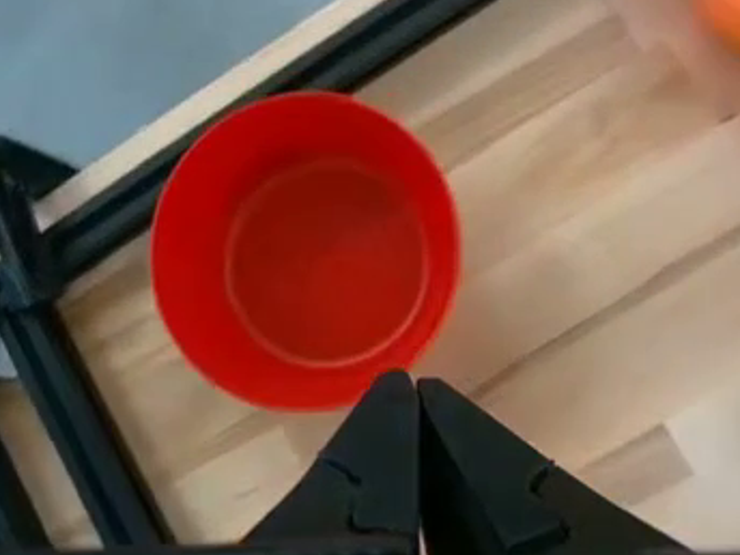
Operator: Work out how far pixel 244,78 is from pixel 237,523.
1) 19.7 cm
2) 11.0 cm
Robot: 1
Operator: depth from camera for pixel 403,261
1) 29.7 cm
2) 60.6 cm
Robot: 1
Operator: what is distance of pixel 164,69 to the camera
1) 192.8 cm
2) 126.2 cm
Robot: 2
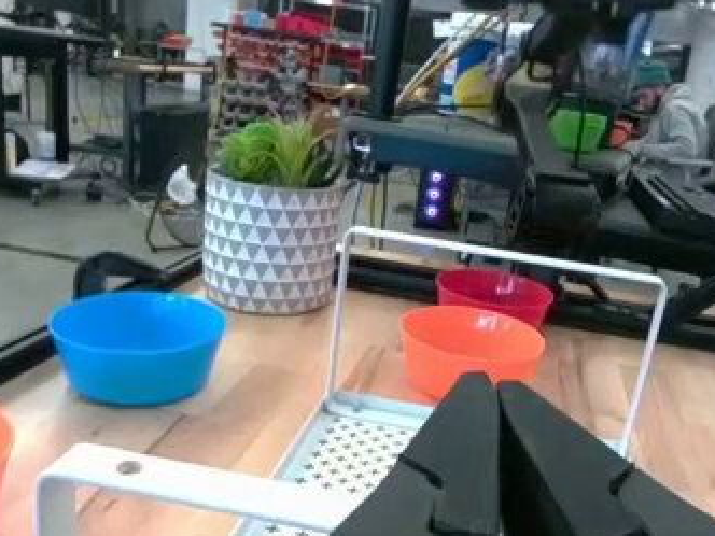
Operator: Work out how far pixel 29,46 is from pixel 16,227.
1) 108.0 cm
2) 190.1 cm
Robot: 1
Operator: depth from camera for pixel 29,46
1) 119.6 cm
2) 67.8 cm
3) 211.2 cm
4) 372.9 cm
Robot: 4
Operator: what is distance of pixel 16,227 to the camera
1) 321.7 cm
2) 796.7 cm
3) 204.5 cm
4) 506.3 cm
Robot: 1
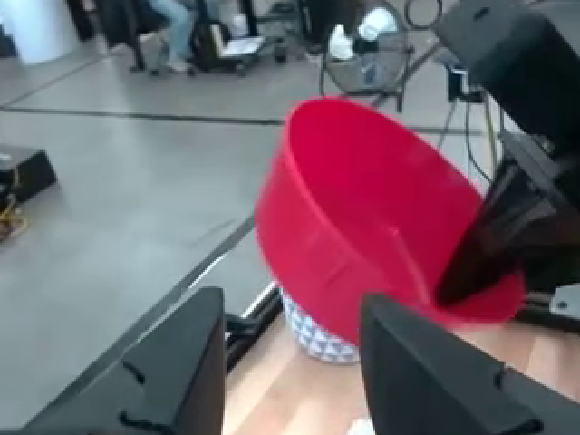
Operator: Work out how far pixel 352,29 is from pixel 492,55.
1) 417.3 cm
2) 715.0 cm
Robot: 1
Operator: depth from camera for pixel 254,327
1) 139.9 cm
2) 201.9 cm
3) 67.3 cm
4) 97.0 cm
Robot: 3
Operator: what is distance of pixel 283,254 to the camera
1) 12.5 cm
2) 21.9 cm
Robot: 2
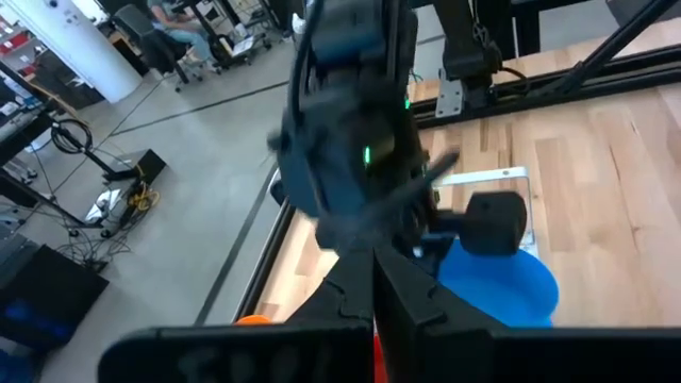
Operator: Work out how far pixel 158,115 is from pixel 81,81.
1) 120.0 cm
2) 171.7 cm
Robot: 2
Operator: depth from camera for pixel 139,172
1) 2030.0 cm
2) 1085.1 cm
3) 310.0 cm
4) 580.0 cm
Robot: 3
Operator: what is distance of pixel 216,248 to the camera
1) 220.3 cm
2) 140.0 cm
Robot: 1
